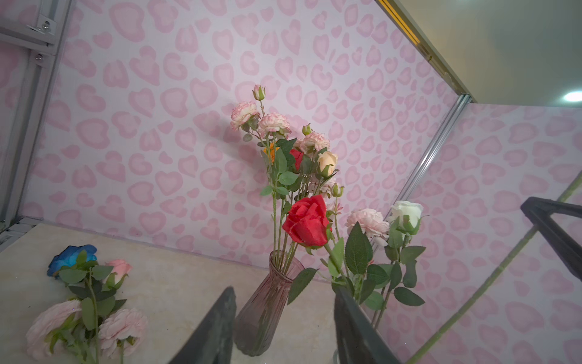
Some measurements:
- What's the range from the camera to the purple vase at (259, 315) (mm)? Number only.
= 465
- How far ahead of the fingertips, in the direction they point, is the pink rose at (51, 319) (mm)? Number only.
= 135
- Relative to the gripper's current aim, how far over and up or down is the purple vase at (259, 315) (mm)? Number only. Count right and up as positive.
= -50, -375
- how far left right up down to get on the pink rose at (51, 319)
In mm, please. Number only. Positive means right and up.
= -355, -231
